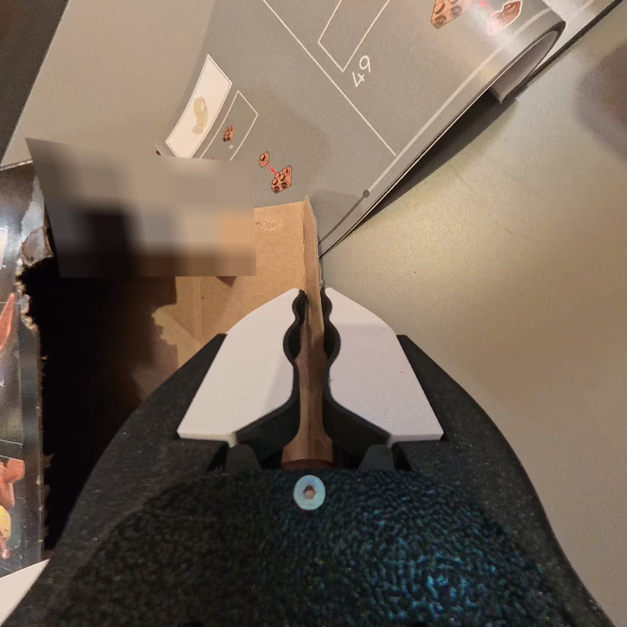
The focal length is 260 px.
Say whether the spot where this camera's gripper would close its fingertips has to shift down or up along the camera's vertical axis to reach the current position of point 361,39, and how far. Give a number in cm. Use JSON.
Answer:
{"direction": "up", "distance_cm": 10.5}

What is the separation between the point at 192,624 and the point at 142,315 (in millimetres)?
178

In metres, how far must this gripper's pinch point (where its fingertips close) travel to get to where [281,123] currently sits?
0.092

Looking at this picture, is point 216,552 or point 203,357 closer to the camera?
point 216,552

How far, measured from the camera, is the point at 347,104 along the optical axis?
12.4 cm

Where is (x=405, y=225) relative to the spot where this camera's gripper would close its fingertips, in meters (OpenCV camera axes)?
(0.047, -0.034, -0.009)

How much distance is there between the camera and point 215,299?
162 millimetres

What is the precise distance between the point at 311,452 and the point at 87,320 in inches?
7.03

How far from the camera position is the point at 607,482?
11.6cm

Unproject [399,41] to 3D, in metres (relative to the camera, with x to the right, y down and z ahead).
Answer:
(0.034, -0.108, 0.104)

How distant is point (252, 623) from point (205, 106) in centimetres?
21.2

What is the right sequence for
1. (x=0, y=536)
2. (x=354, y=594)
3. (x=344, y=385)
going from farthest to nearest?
(x=0, y=536)
(x=344, y=385)
(x=354, y=594)

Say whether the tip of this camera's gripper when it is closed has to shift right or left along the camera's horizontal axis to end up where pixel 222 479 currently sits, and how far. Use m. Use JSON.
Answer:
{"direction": "left", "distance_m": 0.017}

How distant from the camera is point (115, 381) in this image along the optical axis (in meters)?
0.185

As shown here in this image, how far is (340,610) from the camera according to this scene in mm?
37

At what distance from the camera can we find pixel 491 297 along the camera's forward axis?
12.5 centimetres

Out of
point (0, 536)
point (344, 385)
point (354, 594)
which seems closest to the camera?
point (354, 594)

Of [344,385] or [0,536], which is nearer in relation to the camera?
[344,385]

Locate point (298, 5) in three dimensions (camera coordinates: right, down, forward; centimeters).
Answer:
(-0.7, -13.8, 11.8)

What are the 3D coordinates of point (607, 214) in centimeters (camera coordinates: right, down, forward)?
(12.4, -4.2, 11.1)

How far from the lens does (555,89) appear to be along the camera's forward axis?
0.113 meters

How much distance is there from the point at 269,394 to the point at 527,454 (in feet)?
0.432

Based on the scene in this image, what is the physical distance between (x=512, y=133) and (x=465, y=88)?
4.0 cm

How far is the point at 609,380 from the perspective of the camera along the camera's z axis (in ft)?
0.373

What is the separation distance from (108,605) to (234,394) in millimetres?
41

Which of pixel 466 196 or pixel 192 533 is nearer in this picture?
pixel 192 533

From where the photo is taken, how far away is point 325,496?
4.9 cm
